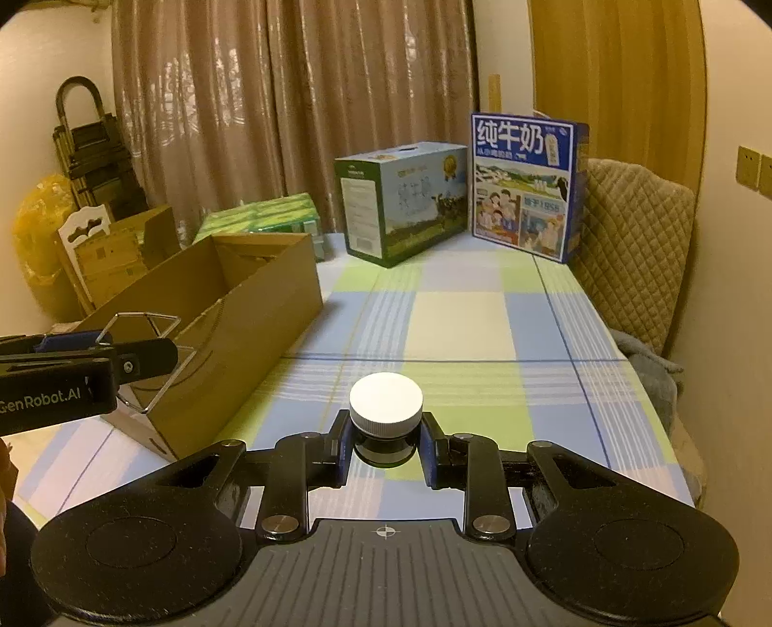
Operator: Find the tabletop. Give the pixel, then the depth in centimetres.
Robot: column 459, row 333, 49.4 centimetres
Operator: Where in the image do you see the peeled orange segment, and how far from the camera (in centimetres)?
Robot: I can't see the peeled orange segment here.
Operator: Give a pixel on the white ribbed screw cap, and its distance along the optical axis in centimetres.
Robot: column 386, row 410, 12.6 centimetres
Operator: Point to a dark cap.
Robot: I don't see any dark cap in this image.
